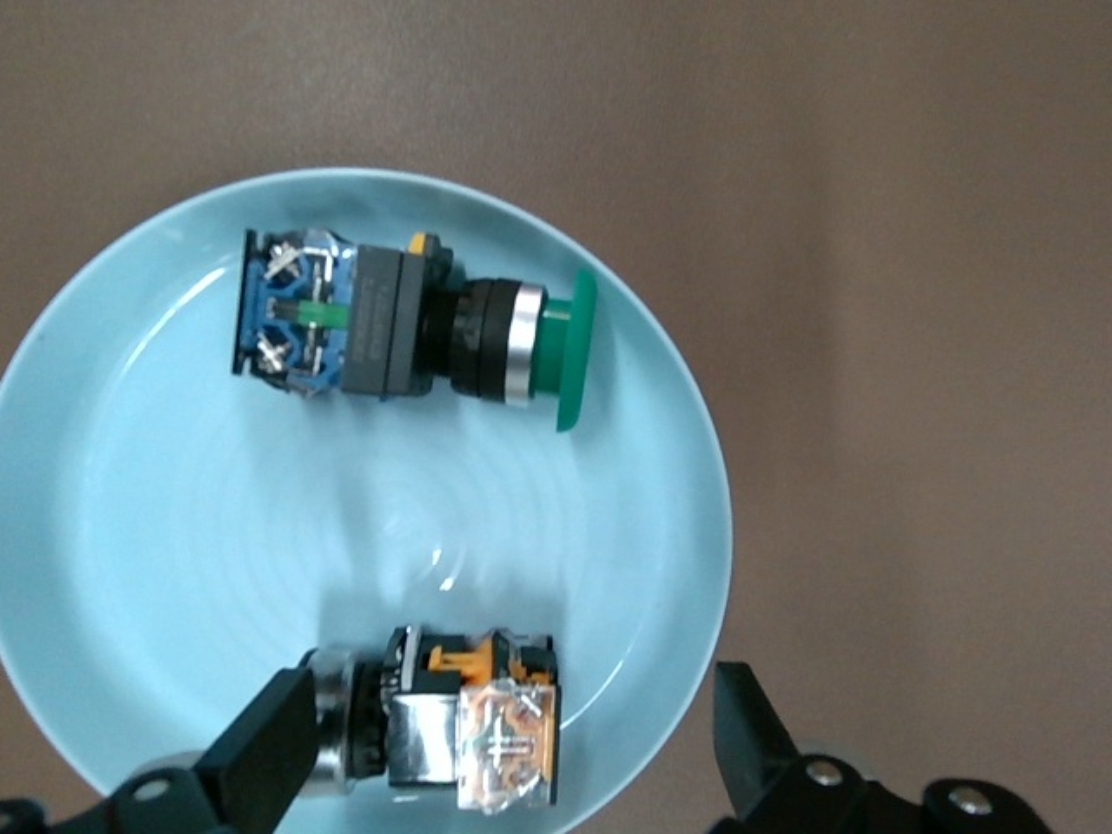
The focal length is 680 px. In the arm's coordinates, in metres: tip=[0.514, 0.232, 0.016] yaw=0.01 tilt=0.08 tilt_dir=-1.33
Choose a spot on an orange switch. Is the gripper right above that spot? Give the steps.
Orange switch: pixel (473, 720)
Spot straight below the gripper: (521, 657)
Offset right in the image: about -0.011 m
Offset up in the image: about -0.010 m
Image right, in the arm's axes = (cos(yaw), sin(yaw)) = (cos(0.01), sin(0.01)) = (1.000, 0.010)
Image up, in the arm's axes = (-sin(yaw), cos(yaw)) = (-0.010, 1.000)
Move = offset right * image right + offset up * image up = -0.011 * (1.000, 0.010) + (-0.010) * (-0.010, 1.000) = (-0.011, -0.010) m
Goal = tip + move = (0.514, 0.232) + (-0.011, -0.010) = (0.503, 0.222) m
Length of the move = sqrt((-0.011)^2 + (-0.010)^2) = 0.015 m
Lined up (within 0.02 m)? 0.015 < 0.02, so yes
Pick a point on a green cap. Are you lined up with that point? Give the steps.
Green cap: pixel (577, 351)
Spot straight below the gripper: (521, 657)
Offset right in the image: about 0.016 m
Offset up in the image: about 0.080 m
Image right, in the arm's axes = (cos(yaw), sin(yaw)) = (cos(0.01), sin(0.01)) = (1.000, 0.010)
Image up, in the arm's axes = (-sin(yaw), cos(yaw)) = (-0.010, 1.000)
Move = offset right * image right + offset up * image up = 0.016 * (1.000, 0.010) + 0.080 * (-0.010, 1.000) = (0.015, 0.080) m
Goal = tip + move = (0.514, 0.232) + (0.015, 0.080) = (0.529, 0.312) m
Length of the move = sqrt(0.015^2 + 0.080^2) = 0.081 m
Lined up (within 0.02 m)? 0.081 >= 0.02, so no
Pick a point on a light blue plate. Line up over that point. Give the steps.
Light blue plate: pixel (158, 575)
Spot straight below the gripper: (521, 657)
Offset right in the image: about -0.099 m
Offset up in the image: about 0.020 m
Image right, in the arm's axes = (cos(yaw), sin(yaw)) = (cos(0.01), sin(0.01)) = (1.000, 0.010)
Image up, in the arm's axes = (-sin(yaw), cos(yaw)) = (-0.010, 1.000)
Move = offset right * image right + offset up * image up = -0.099 * (1.000, 0.010) + 0.020 * (-0.010, 1.000) = (-0.099, 0.019) m
Goal = tip + move = (0.514, 0.232) + (-0.099, 0.019) = (0.415, 0.251) m
Length of the move = sqrt((-0.099)^2 + 0.019^2) = 0.101 m
Lined up before the move (within 0.02 m)? 0.101 >= 0.02, so no
